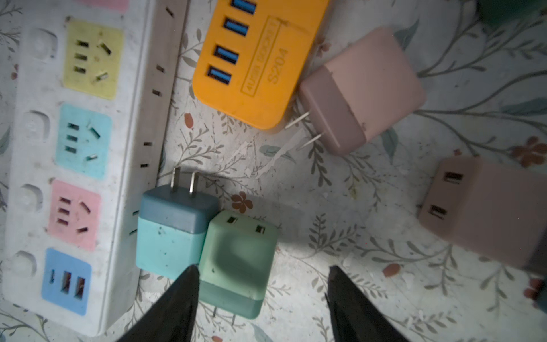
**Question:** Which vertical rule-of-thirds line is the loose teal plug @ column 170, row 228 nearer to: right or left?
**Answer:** Left.

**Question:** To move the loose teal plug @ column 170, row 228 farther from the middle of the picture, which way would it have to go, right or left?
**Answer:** Left.

